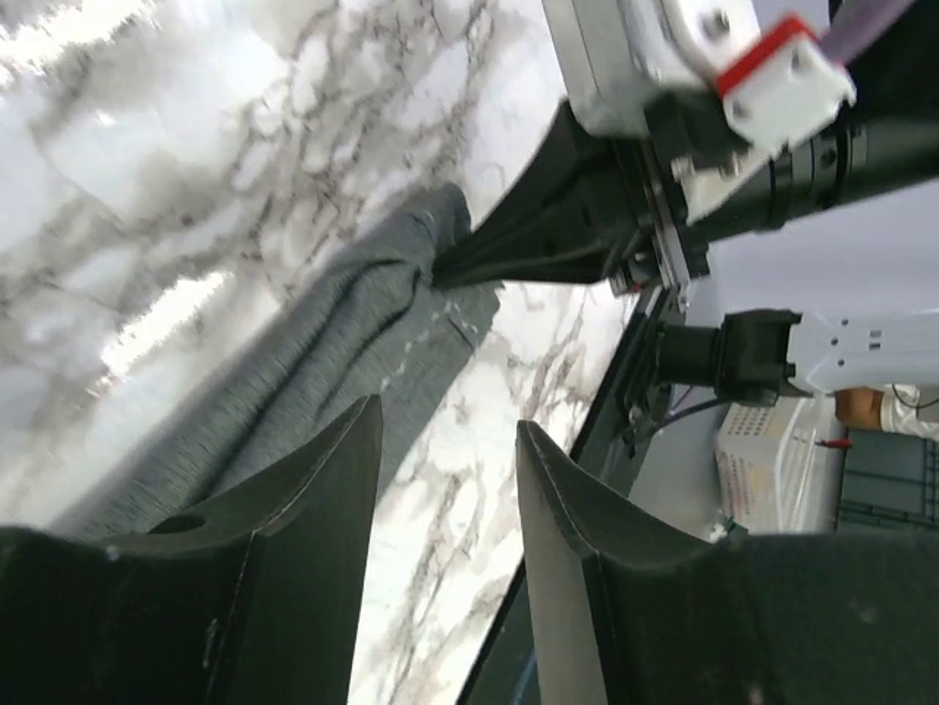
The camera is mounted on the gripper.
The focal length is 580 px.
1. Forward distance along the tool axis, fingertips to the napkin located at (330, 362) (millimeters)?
68
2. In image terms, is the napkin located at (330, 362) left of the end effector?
Yes.
